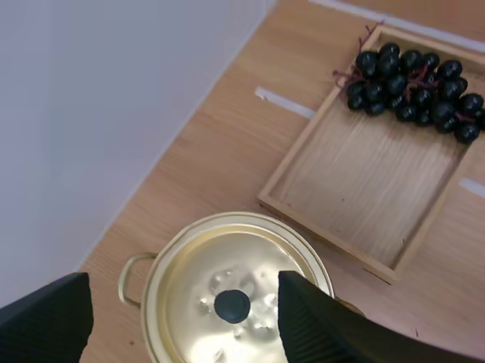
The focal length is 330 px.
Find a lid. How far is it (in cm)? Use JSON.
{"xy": [210, 314], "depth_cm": 30.6}
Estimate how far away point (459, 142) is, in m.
0.353
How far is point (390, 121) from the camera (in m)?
0.386
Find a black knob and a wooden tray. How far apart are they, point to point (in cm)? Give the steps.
Black knob: at (233, 303), depth ≈ 27.8 cm
Wooden tray: at (363, 181), depth ≈ 37.3 cm
Gap in the image plane ≈ 18.6 cm
Depth gap = 37.3 − 27.8 = 9.5 cm
Straight-line distance = √(gap in the image plane² + depth gap²) = √(18.6² + 9.5²) = 20.9 cm
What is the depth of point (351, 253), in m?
0.336
